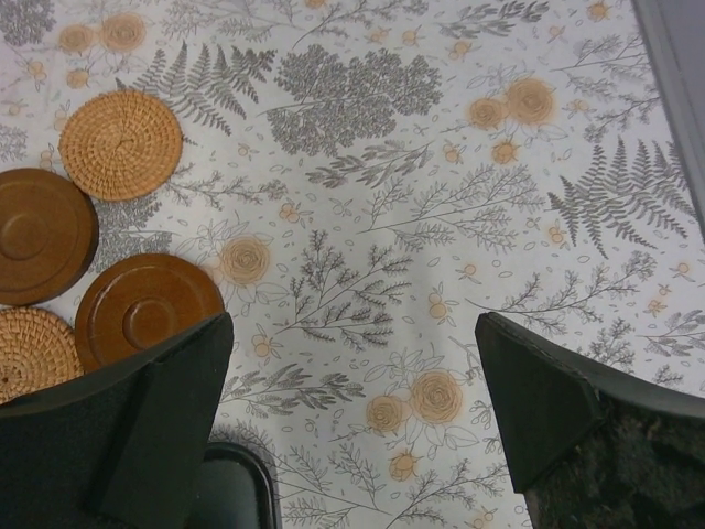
1. Please report the distance between the lens and the spot at pixel (389,332). Measure in mm. Leave out the unit.
335
2. Guess how far the spot at pixel (505,263) is from the lens. Measure in mm. Leave out the unit.
347
3. Tell me how far it is between the spot at pixel (333,328) and the spot at pixel (164,88). Measure in mm. Leave out the unit.
253
4. How far off is the spot at pixel (350,365) from whoever took this picture in mm? Leave out the unit.
329
5. what is distance of the spot at pixel (164,88) to the camera
Measure in mm. Leave out the unit.
369
6. So how far away from us is the spot at pixel (333,328) in this picture in mm? Leave out the unit.
334
